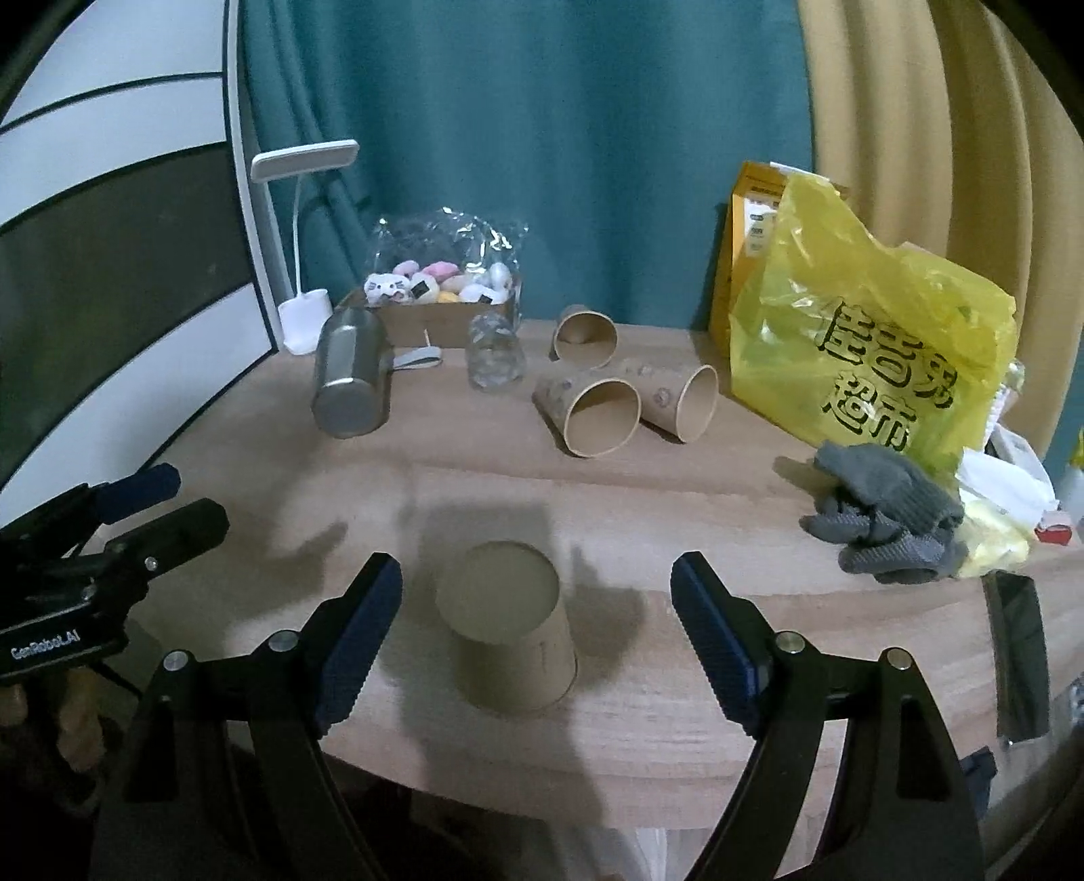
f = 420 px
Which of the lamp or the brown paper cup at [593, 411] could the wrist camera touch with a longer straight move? The lamp
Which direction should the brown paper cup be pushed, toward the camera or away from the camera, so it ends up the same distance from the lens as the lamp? Away from the camera
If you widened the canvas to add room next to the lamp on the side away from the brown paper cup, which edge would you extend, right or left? Left
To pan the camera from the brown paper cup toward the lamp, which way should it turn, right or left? Left
